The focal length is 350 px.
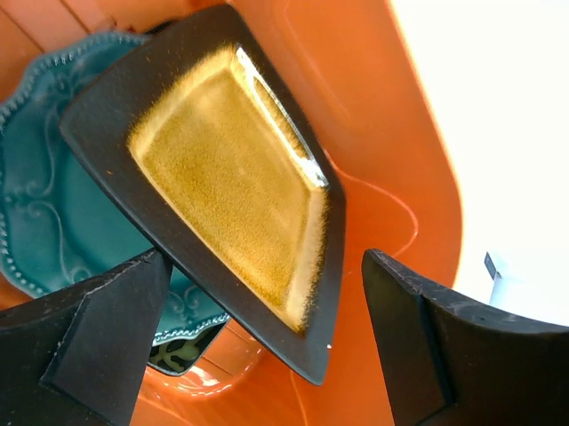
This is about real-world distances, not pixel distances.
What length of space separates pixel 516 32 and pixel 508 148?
0.683 ft

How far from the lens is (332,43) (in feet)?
0.779

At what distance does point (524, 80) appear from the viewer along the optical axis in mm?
451

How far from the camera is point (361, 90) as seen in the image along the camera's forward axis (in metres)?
0.257

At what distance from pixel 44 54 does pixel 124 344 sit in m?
0.197

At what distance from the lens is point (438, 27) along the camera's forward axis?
17.59 inches

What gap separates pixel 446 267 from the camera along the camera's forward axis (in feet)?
0.981

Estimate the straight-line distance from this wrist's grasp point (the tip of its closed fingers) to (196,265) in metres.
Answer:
0.030

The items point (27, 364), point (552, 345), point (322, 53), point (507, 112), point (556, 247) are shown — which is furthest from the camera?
point (556, 247)

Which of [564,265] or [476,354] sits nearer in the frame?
[476,354]

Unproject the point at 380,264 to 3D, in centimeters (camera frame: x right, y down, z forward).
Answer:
(3.6, 1.7, 12.2)

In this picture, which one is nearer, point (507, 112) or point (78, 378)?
point (78, 378)

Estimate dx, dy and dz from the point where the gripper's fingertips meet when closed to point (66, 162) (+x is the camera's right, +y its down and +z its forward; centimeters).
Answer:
(-12.1, -4.9, 5.7)

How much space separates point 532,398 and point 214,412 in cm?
28.1

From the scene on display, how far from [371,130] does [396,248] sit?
118mm

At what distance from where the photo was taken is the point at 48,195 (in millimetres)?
199

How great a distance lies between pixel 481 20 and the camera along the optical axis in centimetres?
41.4

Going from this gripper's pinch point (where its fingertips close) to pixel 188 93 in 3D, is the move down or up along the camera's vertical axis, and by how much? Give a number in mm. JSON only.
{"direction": "up", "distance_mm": 80}

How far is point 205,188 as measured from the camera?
6.99 inches

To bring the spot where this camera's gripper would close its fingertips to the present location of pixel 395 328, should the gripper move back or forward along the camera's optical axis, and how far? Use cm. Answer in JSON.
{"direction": "back", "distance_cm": 4.2}

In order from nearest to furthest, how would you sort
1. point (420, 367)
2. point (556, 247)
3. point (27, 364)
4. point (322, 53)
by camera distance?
point (27, 364) → point (420, 367) → point (322, 53) → point (556, 247)

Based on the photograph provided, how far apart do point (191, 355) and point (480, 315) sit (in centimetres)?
22.8

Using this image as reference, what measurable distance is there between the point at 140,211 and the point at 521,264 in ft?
3.171

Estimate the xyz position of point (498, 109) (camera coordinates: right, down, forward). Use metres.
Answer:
(0.324, -0.157, 0.507)

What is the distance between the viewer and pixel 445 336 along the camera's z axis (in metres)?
0.074

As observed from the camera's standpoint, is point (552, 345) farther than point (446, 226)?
No

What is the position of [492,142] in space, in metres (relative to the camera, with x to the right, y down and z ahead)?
(0.351, -0.121, 0.564)
